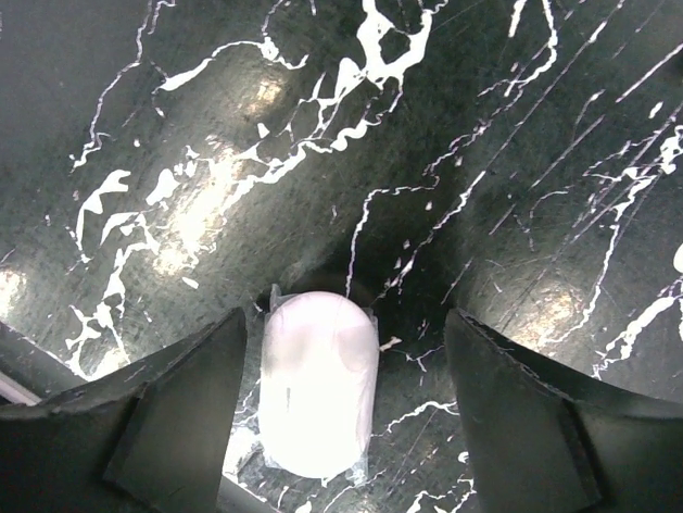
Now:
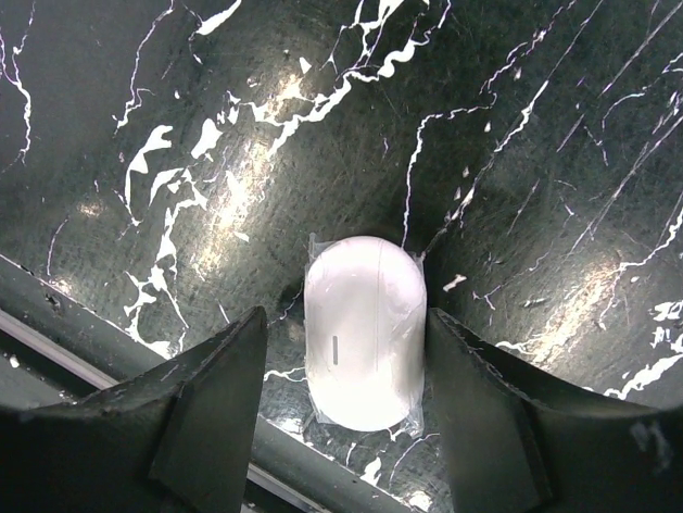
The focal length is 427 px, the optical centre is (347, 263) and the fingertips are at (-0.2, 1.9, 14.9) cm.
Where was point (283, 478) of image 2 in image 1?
out of view
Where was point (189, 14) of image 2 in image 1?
[154, 70]
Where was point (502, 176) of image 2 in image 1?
[439, 251]
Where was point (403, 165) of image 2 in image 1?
[349, 232]
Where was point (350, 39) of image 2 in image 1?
[307, 112]
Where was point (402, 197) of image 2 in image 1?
[346, 261]
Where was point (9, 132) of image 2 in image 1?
out of view
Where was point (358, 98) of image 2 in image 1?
[312, 166]
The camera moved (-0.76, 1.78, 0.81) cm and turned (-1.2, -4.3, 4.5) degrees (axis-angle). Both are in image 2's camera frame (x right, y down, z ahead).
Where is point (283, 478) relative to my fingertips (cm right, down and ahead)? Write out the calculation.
Same point in image 1: out of view, so can't triangulate
Estimated depth ≈ 18.8 cm
Right of the camera = (x - centre x) × depth / focal length = (283 - 347) × 18.8 / 427 = -2.8 cm
Down from the camera = (y - centre y) × depth / focal length = (478 - 263) × 18.8 / 427 = 9.5 cm
Offset = (right, down, depth) - fingertips = (-2.8, 9.5, 18.8) - (-0.2, 1.9, 14.9) = (-2.6, 7.6, 3.9) cm
Between the fingers? no
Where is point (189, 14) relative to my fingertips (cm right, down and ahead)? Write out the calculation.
Same point in image 1: (154, 70)
Lens distortion: small
Without the rotation = (154, 70) rotated by (1.2, 4.3, -4.5) degrees = (175, 80)
Disparity in y = 80 - 14 = 66 px
Pixels from centre = 80 - 263 = -183 px
Depth = (focal length × move down - pixels from centre × move ahead) / disparity = (427 × 1.78 - (-183) × 0.81) / 66 = (760.06 - (-148.23)) / 66 = 908.29 / 66 = 13.8 cm
Right of the camera = (x - centre x) × depth / focal length = (189 - 347) × 13.8 / 427 = -5.1 cm
Down from the camera = (y - centre y) × depth / focal length = (14 - 263) × 13.8 / 427 = -8.0 cm
Offset = (right, down, depth) - fingertips = (-5.1, -8.0, 13.8) - (-0.2, 1.9, 14.9) = (-4.9, -9.9, -1.1) cm
Between the fingers? no
